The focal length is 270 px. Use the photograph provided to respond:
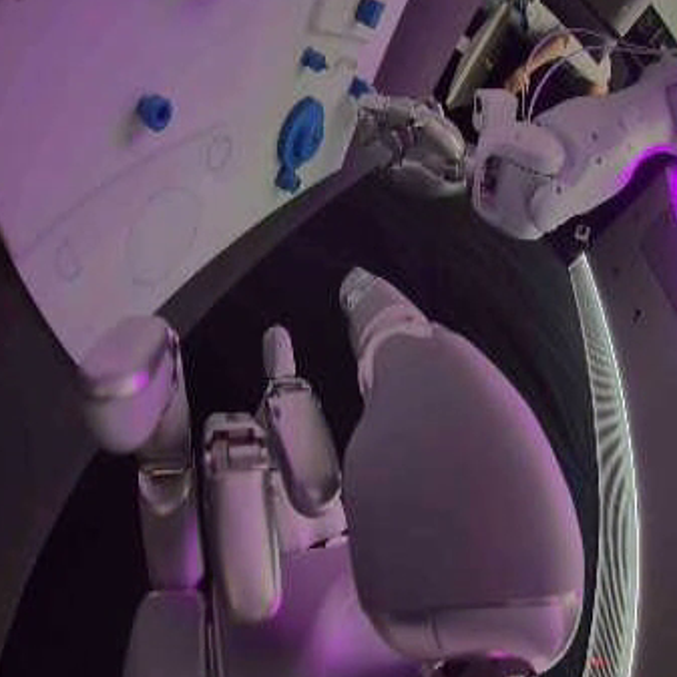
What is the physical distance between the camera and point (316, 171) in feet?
1.10

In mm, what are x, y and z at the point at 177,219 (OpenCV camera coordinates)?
(-114, -71, 170)

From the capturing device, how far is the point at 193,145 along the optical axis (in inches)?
5.74

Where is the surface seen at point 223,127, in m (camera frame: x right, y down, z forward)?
(-0.079, -0.119, 0.160)

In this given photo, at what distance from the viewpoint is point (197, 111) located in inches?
5.22

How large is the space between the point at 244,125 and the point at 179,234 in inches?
3.13

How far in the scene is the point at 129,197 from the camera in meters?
0.12

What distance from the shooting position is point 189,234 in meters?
0.19

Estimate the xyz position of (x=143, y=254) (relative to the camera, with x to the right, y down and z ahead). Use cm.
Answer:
(-13.1, -5.0, 15.4)

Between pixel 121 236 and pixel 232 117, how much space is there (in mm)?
96

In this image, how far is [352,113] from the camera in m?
0.32

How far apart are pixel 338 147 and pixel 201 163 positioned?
9.53 inches

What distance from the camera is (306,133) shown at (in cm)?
23.2

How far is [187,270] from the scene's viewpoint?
21.0 centimetres

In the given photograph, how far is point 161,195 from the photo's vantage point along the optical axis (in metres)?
0.14
